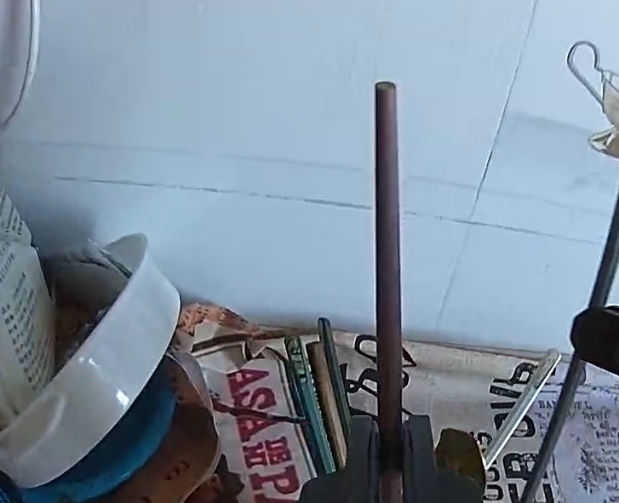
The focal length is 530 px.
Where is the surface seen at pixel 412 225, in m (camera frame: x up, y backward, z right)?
(0.020, -0.392, 0.078)

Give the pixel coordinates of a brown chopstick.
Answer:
(387,262)

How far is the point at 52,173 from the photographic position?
1.244ft

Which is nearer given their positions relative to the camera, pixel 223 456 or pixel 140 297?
pixel 140 297

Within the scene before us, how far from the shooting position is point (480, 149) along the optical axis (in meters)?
0.352

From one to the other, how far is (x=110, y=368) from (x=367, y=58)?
24.2 cm

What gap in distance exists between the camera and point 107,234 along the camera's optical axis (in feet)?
1.342

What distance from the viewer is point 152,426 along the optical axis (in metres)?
0.345

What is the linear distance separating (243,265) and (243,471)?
0.163 metres

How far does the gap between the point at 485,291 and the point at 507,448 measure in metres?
0.143

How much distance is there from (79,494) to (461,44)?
38.1 centimetres

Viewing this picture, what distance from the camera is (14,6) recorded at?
302 mm

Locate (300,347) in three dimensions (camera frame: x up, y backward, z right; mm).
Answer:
(-78, -425, -8)

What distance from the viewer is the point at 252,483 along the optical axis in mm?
372

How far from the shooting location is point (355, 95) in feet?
1.112

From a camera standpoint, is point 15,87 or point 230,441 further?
point 230,441

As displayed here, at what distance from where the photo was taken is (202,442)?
35.8 centimetres

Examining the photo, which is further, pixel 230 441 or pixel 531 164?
pixel 230 441
